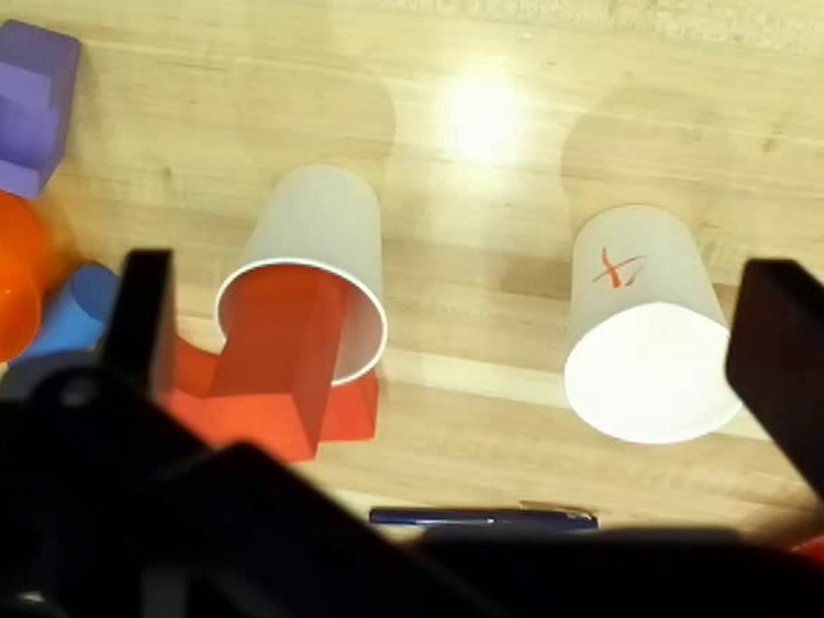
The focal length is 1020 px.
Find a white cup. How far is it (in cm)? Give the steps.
Pixel: (326, 212)
Opposite edges: (254, 230), (380, 298)
Size in the image = √((380 - 254)² + (298 - 230)²) = 143 px
Physical size ≈ 6.8 cm
Depth = focal length · physical size / size in the image = 1020 · 6.8 / 143 = 48.5 cm
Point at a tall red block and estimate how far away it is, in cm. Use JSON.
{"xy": [283, 359], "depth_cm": 40.5}
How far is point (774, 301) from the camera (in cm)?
14.8
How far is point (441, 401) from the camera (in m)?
0.598
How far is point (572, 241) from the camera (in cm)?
51.6
